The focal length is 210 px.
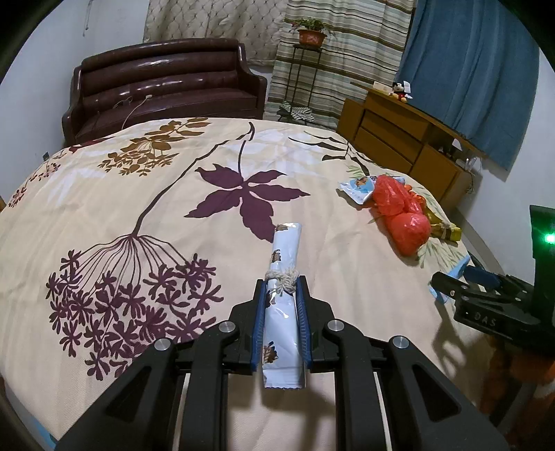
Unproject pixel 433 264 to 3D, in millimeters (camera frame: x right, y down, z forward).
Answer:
(175, 35, 198)

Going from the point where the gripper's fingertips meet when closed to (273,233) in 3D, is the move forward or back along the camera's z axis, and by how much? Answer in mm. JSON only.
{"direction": "forward", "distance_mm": 57}

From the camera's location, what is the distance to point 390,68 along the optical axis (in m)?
1.564

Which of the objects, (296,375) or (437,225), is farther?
(437,225)

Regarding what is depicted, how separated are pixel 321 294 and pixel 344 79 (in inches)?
99.10

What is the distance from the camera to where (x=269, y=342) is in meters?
0.087

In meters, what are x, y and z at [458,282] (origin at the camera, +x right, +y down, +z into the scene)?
(0.166, 0.046, 0.143)

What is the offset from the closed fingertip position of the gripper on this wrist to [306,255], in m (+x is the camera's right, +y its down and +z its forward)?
(0.022, -0.016, 0.046)

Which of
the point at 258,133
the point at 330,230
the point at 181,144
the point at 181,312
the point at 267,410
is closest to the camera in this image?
the point at 267,410

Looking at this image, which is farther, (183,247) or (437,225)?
(437,225)

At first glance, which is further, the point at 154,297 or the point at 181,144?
the point at 181,144

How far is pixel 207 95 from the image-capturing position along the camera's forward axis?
1.576 m

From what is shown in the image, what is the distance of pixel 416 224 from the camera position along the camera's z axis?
0.592 ft

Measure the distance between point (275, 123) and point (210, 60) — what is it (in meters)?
2.084

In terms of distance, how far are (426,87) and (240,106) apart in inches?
71.36

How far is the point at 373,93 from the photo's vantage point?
1375 millimetres

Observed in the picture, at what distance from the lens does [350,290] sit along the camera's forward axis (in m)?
0.160

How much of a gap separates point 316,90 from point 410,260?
2.408 m

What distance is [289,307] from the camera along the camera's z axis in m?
0.099

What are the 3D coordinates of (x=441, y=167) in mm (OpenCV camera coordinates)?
(1075, -445, 1081)

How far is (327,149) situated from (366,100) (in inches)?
64.70

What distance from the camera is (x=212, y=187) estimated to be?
21.8cm

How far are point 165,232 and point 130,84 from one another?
222.4 centimetres

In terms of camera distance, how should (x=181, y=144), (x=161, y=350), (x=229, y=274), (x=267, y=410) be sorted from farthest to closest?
(x=181, y=144) > (x=229, y=274) > (x=267, y=410) > (x=161, y=350)

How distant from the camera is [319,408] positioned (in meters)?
0.094

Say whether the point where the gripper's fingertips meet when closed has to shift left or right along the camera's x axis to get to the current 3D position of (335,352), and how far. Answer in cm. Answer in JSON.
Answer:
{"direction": "right", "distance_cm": 2.0}

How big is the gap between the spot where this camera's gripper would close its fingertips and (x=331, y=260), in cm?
6.6
